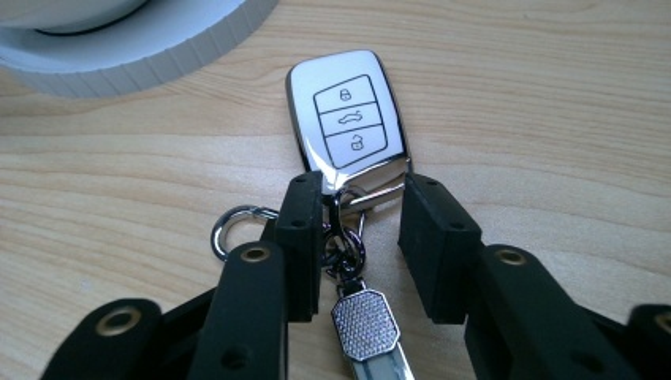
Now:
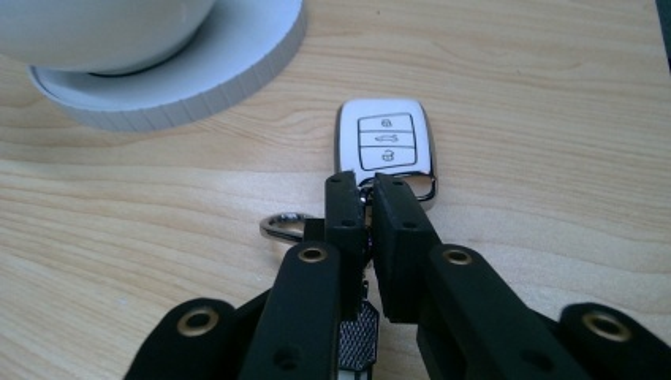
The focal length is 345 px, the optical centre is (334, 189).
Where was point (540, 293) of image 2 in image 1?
[555, 259]
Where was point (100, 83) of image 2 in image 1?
[53, 42]
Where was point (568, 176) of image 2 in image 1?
[584, 129]
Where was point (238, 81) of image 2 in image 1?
[210, 36]
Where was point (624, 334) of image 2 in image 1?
on the gripper
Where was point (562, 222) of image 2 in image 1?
[578, 179]
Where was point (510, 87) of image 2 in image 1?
[516, 34]
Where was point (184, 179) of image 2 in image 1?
[153, 147]
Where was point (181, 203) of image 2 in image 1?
[149, 173]
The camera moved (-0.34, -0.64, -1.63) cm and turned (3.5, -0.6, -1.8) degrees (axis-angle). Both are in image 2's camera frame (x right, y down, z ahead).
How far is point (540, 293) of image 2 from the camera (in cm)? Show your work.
In image 1: (555, 259)
Lens distortion: small
With the camera's turn undone = (555, 259) rotated by (-3.5, 0.6, 1.8) degrees = (561, 289)
Parallax in x = 561 - 540 = 21 px
Pixels from centre = 561 - 334 = 227 px
Depth = (focal length · move right - pixels from centre · move ahead) / parallax = (345 · (-0.34) - 227 · (-1.63)) / 21 = (-117.3 - (-370.01)) / 21 = 252.71 / 21 = 12.0 cm
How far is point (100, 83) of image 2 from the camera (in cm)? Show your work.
In image 1: (53, 42)
Lens distortion: small
With the camera's turn undone = (53, 42) rotated by (-3.5, 0.6, 1.8) degrees = (70, 59)
Parallax in x = 70 - 100 = -30 px
Pixels from centre = 70 - 334 = -264 px
Depth = (focal length · move right - pixels from centre · move ahead) / parallax = (345 · (-0.34) - (-264) · (-1.63)) / (-30) = (-117.3 - 430.32) / (-30) = -547.62 / (-30) = 18.3 cm
